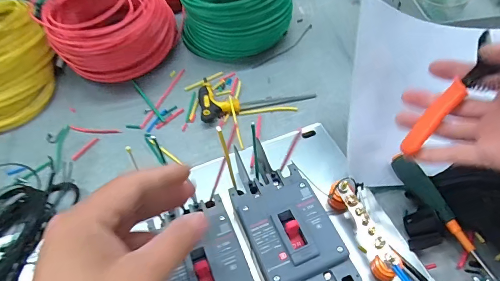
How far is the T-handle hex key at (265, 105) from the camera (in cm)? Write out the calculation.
Endpoints: (200, 111), (316, 94)
Real size ≈ 17.6 cm
Apparent size = √((316 - 200)² + (111 - 94)²) = 117 px
Focal length ≈ 340 px
Distance from the camera = focal length · real size / apparent size = 340 · 17.6 / 117 = 51.1 cm
